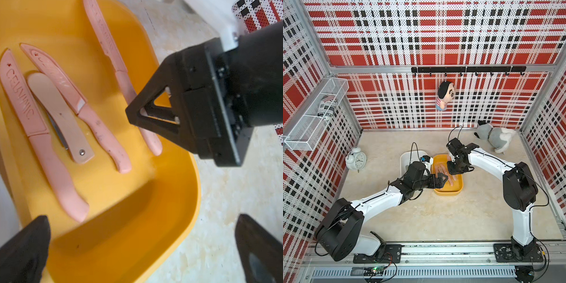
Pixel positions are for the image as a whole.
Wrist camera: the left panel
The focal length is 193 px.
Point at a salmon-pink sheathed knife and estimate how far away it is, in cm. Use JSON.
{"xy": [30, 123], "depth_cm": 18.5}
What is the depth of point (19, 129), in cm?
18.2
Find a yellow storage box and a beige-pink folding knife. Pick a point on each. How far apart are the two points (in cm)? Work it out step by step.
Yellow storage box: pixel (176, 184), depth ≈ 22.5 cm
Beige-pink folding knife: pixel (57, 115), depth ≈ 20.1 cm
Difference in the image plane ≈ 14.9 cm
Depth difference = 22.5 − 20.1 = 2.4 cm
Straight-line distance = √(difference in the image plane² + depth difference²) = √(14.9² + 2.4²) = 15.1 cm
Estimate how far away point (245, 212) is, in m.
0.348
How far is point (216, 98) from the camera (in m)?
0.102
